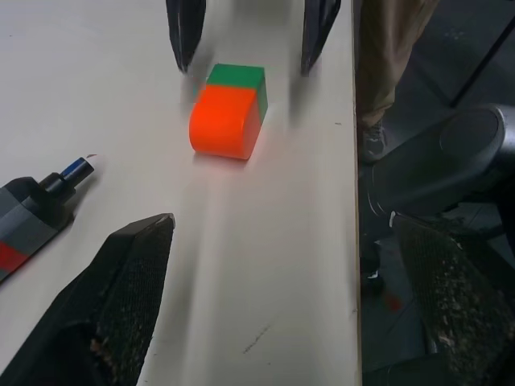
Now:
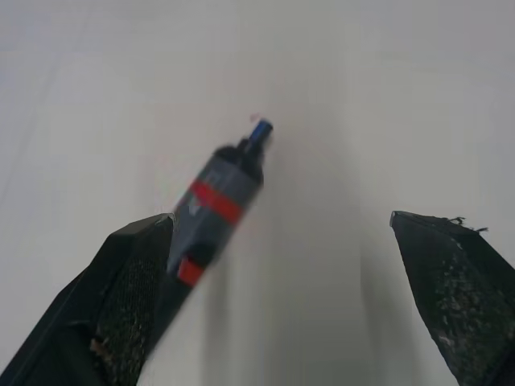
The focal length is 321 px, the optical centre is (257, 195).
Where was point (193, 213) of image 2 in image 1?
out of view
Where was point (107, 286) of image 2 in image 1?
on the gripper
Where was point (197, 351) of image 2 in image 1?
out of view
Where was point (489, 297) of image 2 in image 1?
on the gripper
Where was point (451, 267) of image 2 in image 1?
on the gripper
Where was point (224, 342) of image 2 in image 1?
out of view
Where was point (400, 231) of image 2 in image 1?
on the gripper
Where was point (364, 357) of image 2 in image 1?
out of view
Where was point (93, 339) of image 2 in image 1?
on the gripper
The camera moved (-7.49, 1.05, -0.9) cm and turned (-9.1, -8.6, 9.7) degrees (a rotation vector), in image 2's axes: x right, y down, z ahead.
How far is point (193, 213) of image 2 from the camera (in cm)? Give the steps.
Match in image 1: out of view, so can't triangulate
Depth by eye ≈ 17.4 cm
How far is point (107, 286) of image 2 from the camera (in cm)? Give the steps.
Match in image 1: it moves with the camera, so can't triangulate
Depth by eye ≈ 6.2 cm
